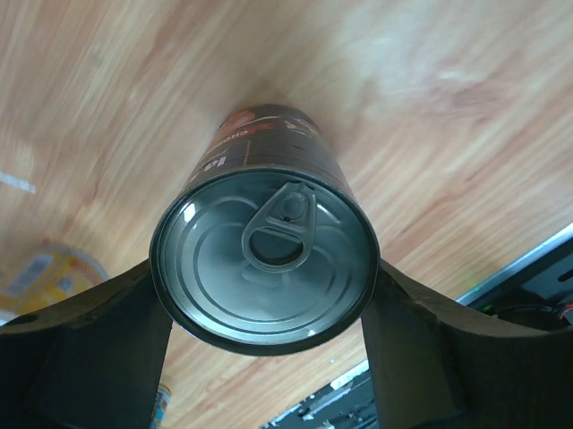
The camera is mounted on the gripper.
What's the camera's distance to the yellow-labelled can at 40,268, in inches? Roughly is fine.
Somewhere near 9 inches.
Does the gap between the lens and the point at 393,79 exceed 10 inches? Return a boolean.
False
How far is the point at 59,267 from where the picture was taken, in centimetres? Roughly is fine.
Approximately 24 centimetres.
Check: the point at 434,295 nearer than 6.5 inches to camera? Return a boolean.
True
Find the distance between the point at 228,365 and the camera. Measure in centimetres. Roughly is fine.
The depth is 31 centimetres.
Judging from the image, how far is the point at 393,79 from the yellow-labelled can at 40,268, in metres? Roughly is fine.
That's roughly 0.26 metres.
